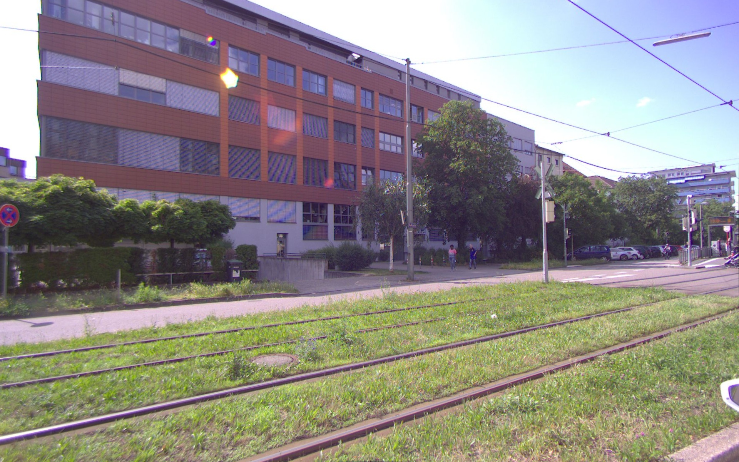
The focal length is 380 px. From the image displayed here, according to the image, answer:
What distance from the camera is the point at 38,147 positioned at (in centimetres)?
2479

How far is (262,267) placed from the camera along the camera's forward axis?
1323 inches

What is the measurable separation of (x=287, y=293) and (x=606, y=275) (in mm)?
13235

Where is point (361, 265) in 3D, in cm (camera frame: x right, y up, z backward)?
(-72, -198, -2477)

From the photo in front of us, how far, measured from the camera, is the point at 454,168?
96.0 ft

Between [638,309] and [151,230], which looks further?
[151,230]

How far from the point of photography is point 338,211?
39586 mm

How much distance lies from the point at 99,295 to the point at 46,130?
68.1ft

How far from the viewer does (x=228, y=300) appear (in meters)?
11.9

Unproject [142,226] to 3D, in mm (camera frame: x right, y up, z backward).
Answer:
(-9046, 254, -14888)

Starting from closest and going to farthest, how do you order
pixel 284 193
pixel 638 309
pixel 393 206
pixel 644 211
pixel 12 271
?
1. pixel 638 309
2. pixel 12 271
3. pixel 393 206
4. pixel 284 193
5. pixel 644 211

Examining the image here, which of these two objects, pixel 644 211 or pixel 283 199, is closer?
pixel 283 199

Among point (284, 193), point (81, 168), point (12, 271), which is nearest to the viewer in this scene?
point (12, 271)

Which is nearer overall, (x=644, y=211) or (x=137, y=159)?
(x=137, y=159)

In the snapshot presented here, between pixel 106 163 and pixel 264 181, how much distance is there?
11772mm

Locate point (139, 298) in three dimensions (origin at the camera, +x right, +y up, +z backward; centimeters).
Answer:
(-712, -192, -1161)

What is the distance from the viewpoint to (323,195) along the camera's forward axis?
1505 inches

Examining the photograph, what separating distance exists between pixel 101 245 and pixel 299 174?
2321 centimetres

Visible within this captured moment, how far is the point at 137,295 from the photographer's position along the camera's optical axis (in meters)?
11.7

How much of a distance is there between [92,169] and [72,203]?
1611 cm

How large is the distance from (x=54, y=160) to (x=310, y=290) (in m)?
22.4

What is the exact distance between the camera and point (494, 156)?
31.8m

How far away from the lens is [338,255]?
2445 cm
